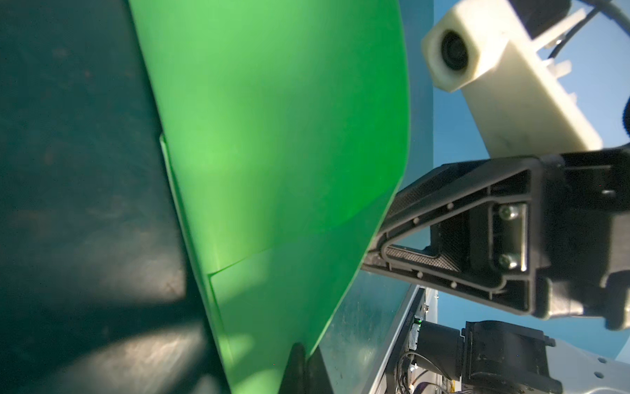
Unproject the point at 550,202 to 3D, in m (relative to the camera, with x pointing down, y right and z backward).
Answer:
(0.002, 0.101, -0.105)

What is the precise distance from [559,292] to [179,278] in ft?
0.512

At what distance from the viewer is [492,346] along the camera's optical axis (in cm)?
28.5

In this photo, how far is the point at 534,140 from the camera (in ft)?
0.405

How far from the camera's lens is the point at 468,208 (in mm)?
117

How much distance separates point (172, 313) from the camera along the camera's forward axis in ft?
0.257

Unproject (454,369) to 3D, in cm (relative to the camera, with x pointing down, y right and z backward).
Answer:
(20.5, 17.6, -29.9)

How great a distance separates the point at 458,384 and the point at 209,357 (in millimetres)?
348

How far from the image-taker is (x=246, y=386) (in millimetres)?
99

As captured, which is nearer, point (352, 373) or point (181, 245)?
point (181, 245)

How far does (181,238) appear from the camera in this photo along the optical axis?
0.080 meters

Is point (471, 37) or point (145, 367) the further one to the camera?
point (471, 37)

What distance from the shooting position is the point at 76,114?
2.27 inches

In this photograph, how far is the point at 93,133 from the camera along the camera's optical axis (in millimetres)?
60

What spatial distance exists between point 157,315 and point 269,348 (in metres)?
0.051

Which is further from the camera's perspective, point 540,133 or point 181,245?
point 540,133

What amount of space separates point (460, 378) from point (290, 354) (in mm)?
328

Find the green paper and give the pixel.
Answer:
[274,148]
